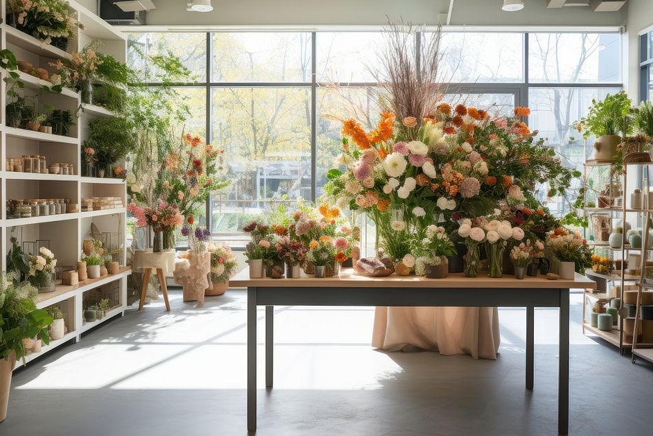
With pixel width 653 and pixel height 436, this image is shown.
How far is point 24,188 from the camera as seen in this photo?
5172 mm

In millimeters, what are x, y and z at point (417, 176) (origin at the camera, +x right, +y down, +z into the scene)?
(514, -234, 3285)

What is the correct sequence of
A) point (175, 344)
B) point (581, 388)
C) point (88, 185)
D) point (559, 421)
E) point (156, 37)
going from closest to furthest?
point (559, 421), point (581, 388), point (175, 344), point (88, 185), point (156, 37)

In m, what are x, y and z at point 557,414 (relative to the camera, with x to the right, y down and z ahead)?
(1.34, 1.14, 3.38)

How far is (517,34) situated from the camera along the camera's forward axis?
24.8 ft

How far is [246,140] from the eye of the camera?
7869 millimetres

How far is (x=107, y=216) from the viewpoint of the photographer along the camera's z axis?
6.31 metres

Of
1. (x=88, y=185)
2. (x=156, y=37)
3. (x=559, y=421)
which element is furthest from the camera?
(x=156, y=37)

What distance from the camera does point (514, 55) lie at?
7.60 m

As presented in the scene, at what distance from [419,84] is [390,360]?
2.09 metres

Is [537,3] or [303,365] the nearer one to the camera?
[303,365]

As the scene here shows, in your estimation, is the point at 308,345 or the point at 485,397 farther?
the point at 308,345

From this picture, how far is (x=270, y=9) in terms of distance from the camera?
7386 millimetres

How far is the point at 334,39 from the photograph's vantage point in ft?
25.1

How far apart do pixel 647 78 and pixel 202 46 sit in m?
5.57

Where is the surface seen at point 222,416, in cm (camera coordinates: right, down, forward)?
(-59, 113, 334)

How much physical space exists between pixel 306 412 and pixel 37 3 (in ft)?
12.3

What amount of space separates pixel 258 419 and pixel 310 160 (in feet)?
16.2

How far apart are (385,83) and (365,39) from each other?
4.24 m

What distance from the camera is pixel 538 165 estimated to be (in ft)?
11.4

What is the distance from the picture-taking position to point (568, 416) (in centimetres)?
312

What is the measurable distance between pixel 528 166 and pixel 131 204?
435 cm
